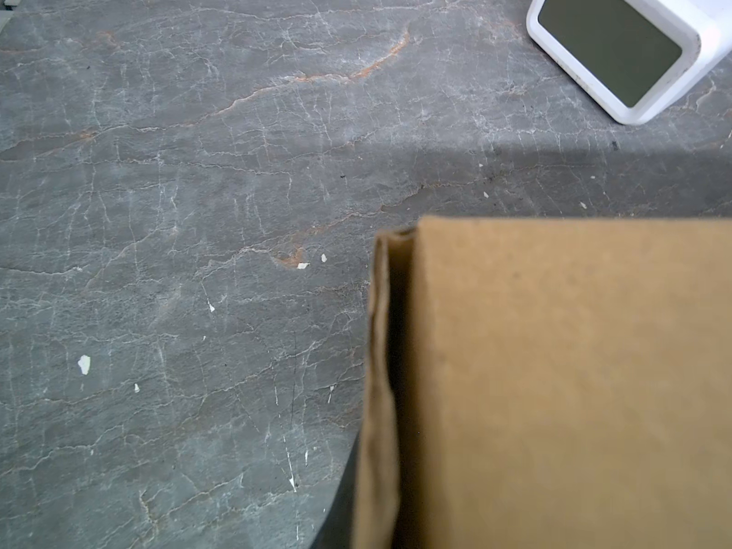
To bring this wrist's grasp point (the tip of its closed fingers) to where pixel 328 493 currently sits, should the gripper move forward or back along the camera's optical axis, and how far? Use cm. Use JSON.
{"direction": "forward", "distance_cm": 7.1}

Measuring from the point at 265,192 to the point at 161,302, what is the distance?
0.091 meters

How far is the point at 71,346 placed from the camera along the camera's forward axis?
0.195 m

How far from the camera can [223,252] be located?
0.686ft

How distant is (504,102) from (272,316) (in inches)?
9.37

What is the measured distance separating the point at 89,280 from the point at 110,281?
0.012 meters

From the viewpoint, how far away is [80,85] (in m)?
0.255

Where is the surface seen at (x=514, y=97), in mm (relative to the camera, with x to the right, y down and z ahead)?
(126, -139, 243)

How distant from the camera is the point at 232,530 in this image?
164 mm

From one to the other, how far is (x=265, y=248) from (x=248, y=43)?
18.3cm

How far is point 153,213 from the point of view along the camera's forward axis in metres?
0.219

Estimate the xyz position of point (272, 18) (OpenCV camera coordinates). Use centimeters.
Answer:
(-8.3, -21.6, 27.5)

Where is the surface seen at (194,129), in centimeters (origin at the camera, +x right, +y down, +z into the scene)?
(-12.9, -10.4, 24.0)

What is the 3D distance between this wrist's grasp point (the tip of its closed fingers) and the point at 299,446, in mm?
97

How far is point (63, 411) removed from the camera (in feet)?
0.604

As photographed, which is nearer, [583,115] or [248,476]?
[248,476]

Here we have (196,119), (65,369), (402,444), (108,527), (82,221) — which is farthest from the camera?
(196,119)

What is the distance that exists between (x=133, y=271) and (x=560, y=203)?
0.293 metres

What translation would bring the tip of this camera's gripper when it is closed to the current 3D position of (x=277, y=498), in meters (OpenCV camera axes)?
(-0.051, 0.061, 0.071)

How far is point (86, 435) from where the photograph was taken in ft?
0.591

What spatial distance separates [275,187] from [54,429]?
0.572ft

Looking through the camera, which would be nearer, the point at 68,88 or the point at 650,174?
the point at 650,174

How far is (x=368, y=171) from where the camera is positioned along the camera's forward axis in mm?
225

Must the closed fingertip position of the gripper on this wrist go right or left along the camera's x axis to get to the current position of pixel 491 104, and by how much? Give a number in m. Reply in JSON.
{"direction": "right", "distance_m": 0.098}

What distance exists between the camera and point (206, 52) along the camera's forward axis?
264 mm

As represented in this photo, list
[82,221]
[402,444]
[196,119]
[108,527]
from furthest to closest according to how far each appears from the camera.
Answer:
[196,119] > [82,221] > [108,527] > [402,444]

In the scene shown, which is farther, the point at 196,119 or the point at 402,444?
the point at 196,119
